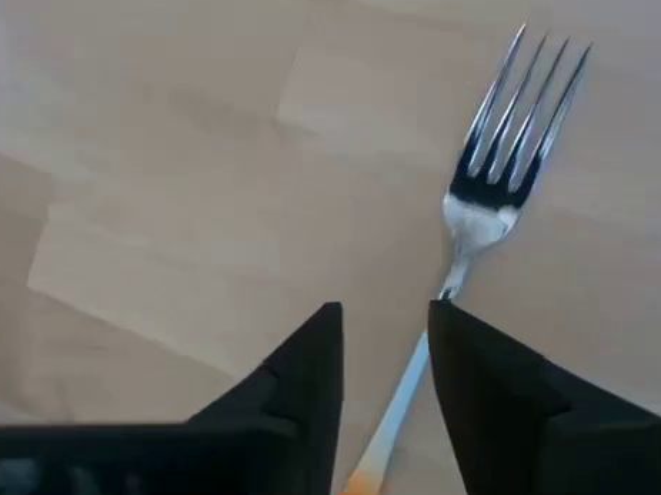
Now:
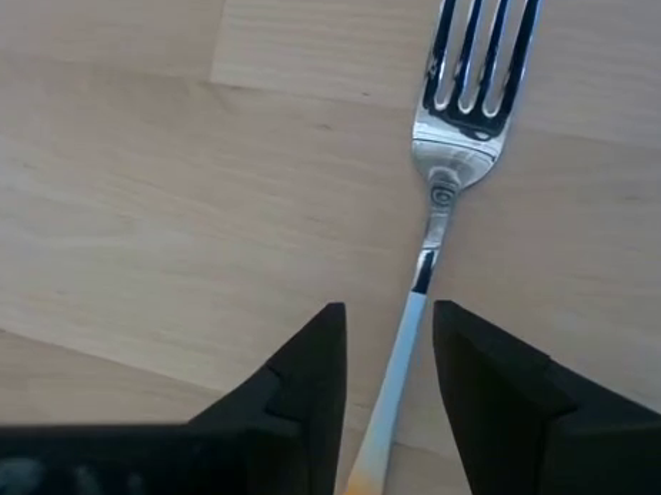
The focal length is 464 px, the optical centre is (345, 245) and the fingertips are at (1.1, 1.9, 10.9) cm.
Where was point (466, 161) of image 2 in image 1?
[486, 226]
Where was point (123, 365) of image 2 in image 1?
[171, 352]
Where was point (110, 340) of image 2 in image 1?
[162, 328]
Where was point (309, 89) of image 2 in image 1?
[362, 140]
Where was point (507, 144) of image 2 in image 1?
[523, 217]
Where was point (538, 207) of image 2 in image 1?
[543, 273]
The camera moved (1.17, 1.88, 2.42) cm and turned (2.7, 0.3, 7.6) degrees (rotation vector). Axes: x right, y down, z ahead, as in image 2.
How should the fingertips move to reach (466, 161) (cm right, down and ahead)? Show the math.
In image 1: (486, 226)
Lens distortion: small
Without the rotation = (486, 226) rotated by (-2.7, -0.3, -7.6) degrees = (481, 230)
Shift in y = 230 − 161 = 69 px
Pixels from centre = 230 − 245 = -15 px
Depth = (focal length × move down − pixels from centre × move ahead) ÷ shift = (464 × 1.88 − (-15) × 2.42) ÷ 69 = (872.32 − (-36.3)) ÷ 69 = 908.62 ÷ 69 = 13.2 cm
Right of the camera = (x − centre x) × depth ÷ focal length = (466 − 345) × 13.2 ÷ 464 = 3.4 cm
Down from the camera = (y − centre y) × depth ÷ focal length = (161 − 245) × 13.2 ÷ 464 = -2.4 cm
Offset = (right, down, depth) − fingertips = (3.4, -2.4, 13.2) − (1.1, 1.9, 10.9) = (2.3, -4.3, 2.3) cm
Would the fingertips close on that exact spot? no
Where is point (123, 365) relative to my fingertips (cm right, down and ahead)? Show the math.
In image 1: (171, 352)
Lens distortion: small
Without the rotation = (171, 352) rotated by (-2.7, -0.3, -7.6) degrees = (183, 398)
Shift in x = 183 − 123 = 60 px
Pixels from centre = 183 − 345 = -162 px
Depth = (focal length × move right − pixels from centre × move ahead) ÷ shift = (464 × 1.17 − (-162) × 2.42) ÷ 60 = (542.88 − (-392.04)) ÷ 60 = 934.92 ÷ 60 = 15.6 cm
Right of the camera = (x − centre x) × depth ÷ focal length = (123 − 345) × 15.6 ÷ 464 = -7.5 cm
Down from the camera = (y − centre y) × depth ÷ focal length = (365 − 245) × 15.6 ÷ 464 = 4.0 cm
Offset = (right, down, depth) − fingertips = (-7.5, 4.0, 15.6) − (1.1, 1.9, 10.9) = (-8.6, 2.1, 4.7) cm
Would the fingertips close on that exact spot? no
